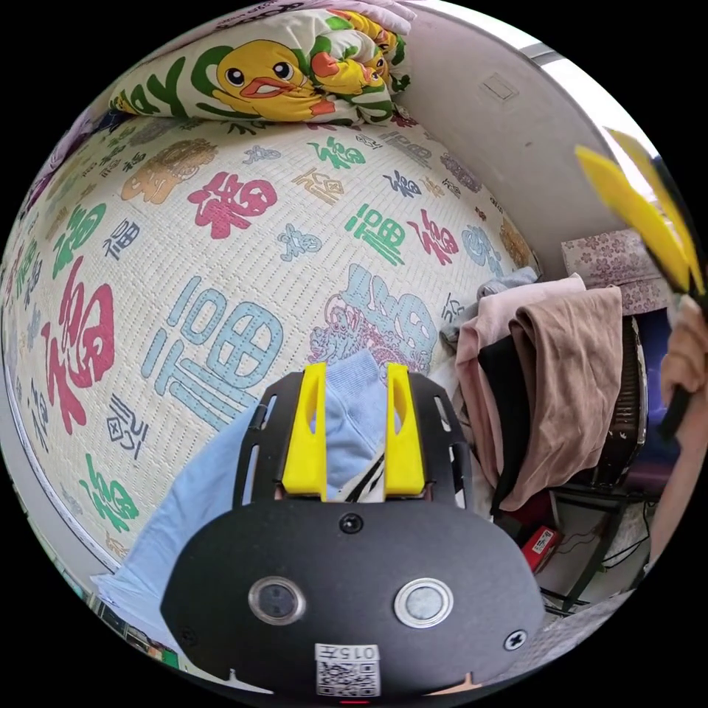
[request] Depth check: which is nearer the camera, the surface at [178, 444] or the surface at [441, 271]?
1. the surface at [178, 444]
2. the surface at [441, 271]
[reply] 1
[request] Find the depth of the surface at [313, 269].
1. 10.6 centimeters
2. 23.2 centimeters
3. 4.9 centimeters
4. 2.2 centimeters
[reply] 2
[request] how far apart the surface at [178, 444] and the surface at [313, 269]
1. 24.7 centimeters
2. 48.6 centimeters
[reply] 1
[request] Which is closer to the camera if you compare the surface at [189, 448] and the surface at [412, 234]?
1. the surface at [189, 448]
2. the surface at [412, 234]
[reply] 1
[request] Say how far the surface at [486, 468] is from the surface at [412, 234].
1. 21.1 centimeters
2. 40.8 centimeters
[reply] 2
